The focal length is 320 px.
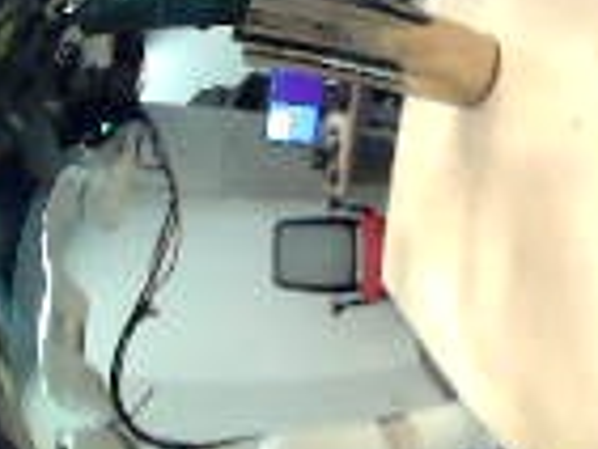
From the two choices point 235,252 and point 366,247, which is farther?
point 235,252

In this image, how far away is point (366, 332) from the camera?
221.0 cm

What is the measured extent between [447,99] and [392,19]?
115mm

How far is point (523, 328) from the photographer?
0.780 feet

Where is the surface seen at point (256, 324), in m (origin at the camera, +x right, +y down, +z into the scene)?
(-0.293, 0.583, 2.125)

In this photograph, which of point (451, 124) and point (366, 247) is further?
point (366, 247)

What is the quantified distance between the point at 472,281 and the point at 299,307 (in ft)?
6.495

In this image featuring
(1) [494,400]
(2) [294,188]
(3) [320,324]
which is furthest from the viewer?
(2) [294,188]

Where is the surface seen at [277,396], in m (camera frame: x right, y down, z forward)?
(-0.211, 0.925, 1.854)

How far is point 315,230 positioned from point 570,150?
6.282 feet

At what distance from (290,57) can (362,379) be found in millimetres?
2047

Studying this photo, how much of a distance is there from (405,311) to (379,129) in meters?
2.249

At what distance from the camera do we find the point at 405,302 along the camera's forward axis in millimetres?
597

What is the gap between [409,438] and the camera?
35.6 centimetres

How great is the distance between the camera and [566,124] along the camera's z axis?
0.187m

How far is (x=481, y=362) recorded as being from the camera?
0.316m

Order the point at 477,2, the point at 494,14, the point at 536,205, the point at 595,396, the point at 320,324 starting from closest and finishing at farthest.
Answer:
the point at 595,396
the point at 536,205
the point at 494,14
the point at 477,2
the point at 320,324

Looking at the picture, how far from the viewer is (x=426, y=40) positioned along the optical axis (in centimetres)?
29.6

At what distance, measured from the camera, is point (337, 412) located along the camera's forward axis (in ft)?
6.013

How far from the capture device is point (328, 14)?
299 mm

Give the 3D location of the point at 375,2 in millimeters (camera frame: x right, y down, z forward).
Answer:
(49, -226, 298)

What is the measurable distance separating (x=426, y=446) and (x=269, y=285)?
6.553ft
